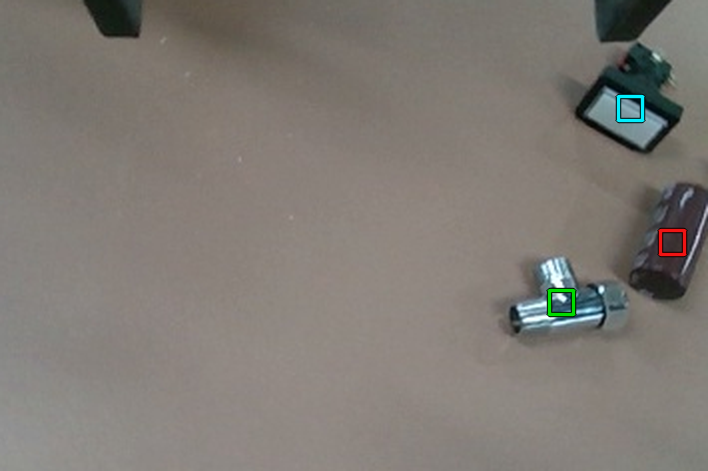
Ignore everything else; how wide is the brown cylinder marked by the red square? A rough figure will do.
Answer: About 3 centimeters across.
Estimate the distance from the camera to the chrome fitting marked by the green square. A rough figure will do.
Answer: I'd say 39 centimeters.
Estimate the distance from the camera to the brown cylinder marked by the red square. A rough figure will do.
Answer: Approximately 41 centimeters.
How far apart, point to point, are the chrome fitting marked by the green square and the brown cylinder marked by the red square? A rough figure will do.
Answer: 7 centimeters or so.
